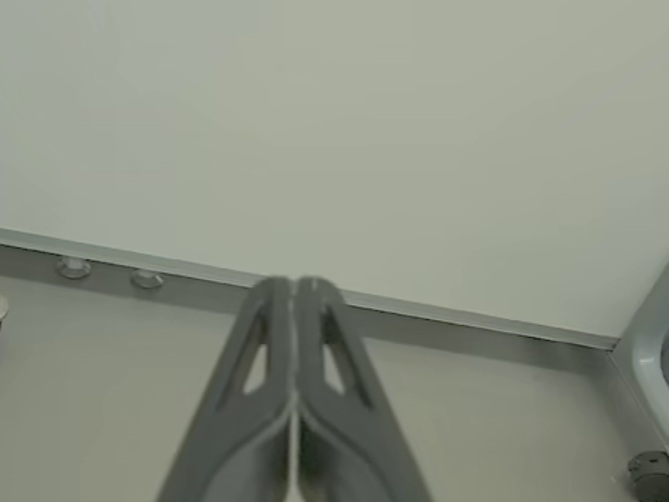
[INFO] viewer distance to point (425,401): 83.9 cm
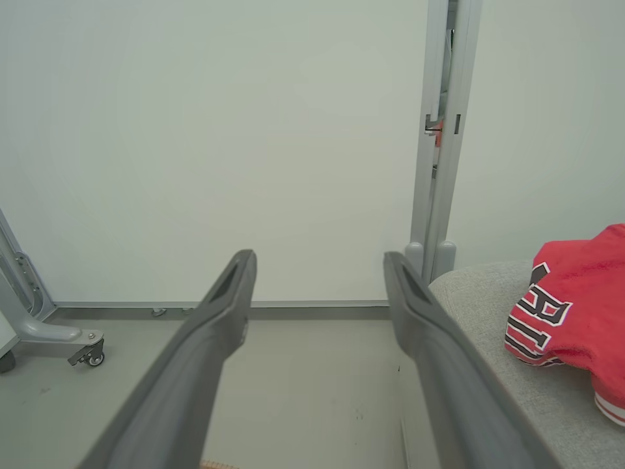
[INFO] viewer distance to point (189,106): 59.2 cm
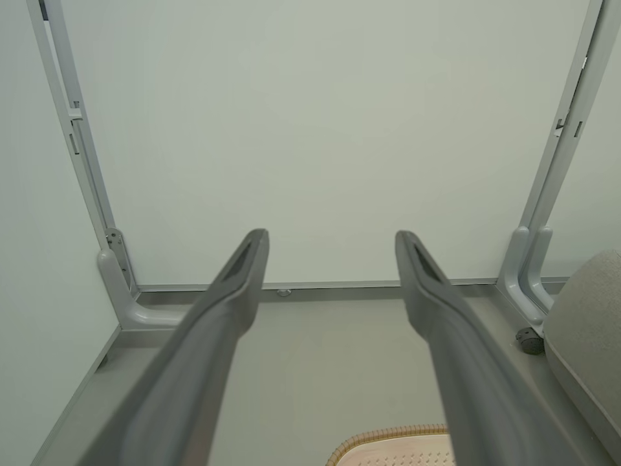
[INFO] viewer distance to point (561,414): 57.3 cm
